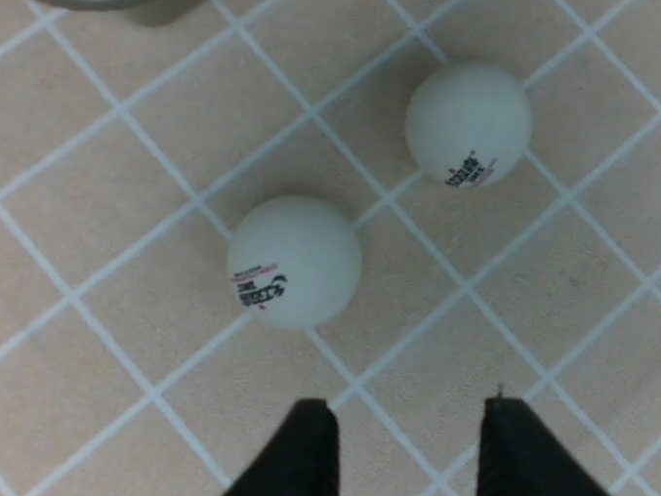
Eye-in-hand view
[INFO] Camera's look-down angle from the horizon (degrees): 77
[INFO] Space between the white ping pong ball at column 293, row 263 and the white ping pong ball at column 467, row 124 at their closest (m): 0.030
